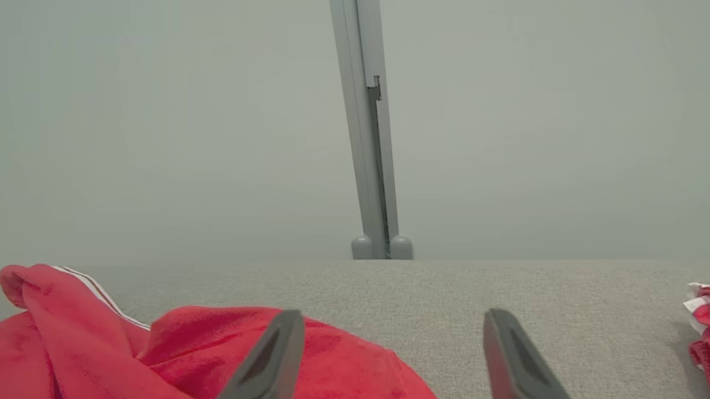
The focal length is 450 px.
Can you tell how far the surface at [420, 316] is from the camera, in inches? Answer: 14.0 inches
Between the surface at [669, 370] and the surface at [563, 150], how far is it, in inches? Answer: 18.2 inches
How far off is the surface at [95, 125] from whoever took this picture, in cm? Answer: 84.7 centimetres
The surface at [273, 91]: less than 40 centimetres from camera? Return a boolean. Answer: false
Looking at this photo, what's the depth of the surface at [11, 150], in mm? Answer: 911 millimetres
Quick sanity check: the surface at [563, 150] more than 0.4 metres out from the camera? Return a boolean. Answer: true
